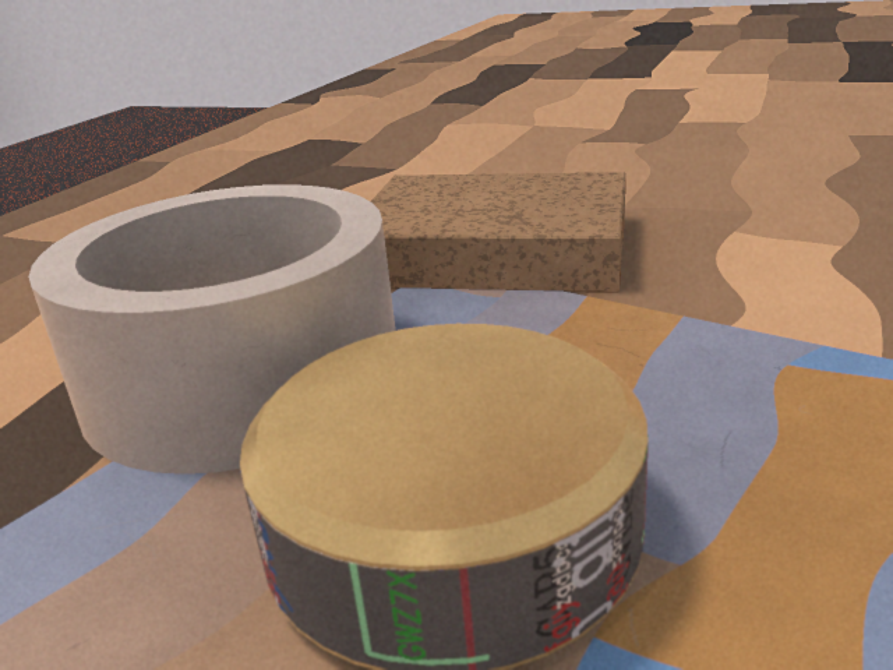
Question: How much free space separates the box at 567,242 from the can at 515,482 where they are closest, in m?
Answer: 0.09m

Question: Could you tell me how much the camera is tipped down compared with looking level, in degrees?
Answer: 27 degrees

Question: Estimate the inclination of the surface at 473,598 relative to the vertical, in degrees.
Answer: 0 degrees

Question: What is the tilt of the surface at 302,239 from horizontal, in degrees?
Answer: 90 degrees

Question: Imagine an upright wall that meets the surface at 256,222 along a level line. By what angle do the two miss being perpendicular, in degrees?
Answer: 90 degrees

